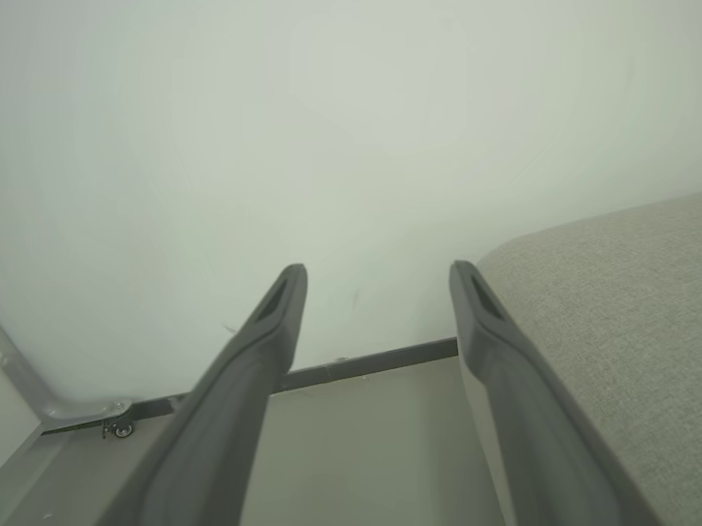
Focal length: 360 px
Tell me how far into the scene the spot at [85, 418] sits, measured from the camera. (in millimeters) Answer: 796
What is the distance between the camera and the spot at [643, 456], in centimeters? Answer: 18.2
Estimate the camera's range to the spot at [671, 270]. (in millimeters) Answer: 278
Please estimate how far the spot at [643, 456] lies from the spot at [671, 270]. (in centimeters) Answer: 16.9
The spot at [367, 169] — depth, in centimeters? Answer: 62.1
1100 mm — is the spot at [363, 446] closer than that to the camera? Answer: Yes
